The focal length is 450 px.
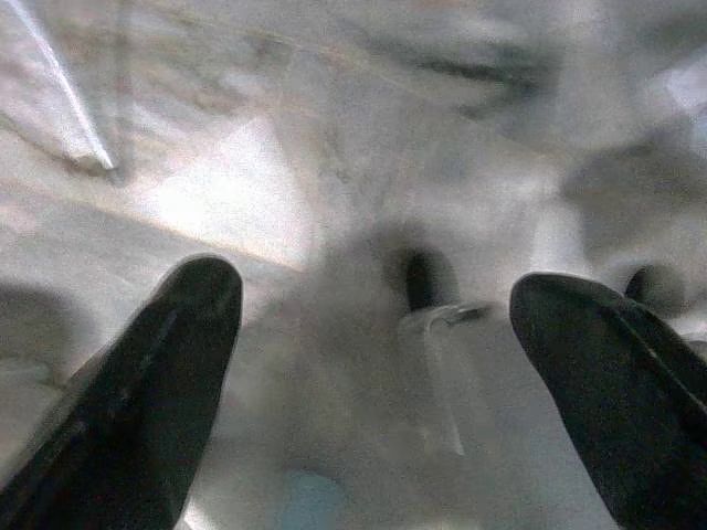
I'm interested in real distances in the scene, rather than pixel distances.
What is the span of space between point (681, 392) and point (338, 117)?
1.924 feet

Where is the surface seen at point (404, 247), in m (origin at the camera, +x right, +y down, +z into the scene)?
(0.061, -0.023, 0.623)

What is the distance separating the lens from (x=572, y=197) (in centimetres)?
59.2

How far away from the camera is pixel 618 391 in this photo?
0.071m

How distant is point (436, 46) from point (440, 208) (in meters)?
0.208

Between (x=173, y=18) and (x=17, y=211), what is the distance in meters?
0.361

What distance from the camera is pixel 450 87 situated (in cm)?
58.7

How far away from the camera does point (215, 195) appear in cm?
63.5

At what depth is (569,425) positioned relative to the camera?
0.088 meters

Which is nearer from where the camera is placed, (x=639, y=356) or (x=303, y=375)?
(x=639, y=356)

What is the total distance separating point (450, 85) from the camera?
0.586m

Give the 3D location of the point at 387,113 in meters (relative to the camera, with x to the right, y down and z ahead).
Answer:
(0.035, -0.200, 0.596)

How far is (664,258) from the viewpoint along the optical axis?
0.594 meters

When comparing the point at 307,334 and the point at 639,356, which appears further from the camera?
the point at 307,334

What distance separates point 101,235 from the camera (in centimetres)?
65.7

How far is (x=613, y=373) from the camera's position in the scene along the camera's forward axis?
0.071 metres

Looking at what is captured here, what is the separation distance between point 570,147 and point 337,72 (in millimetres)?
320

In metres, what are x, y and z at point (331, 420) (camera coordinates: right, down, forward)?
(-0.041, 0.227, 0.656)

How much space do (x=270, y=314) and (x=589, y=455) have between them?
0.607 metres

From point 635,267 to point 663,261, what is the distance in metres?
0.035

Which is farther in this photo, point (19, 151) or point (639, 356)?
point (19, 151)
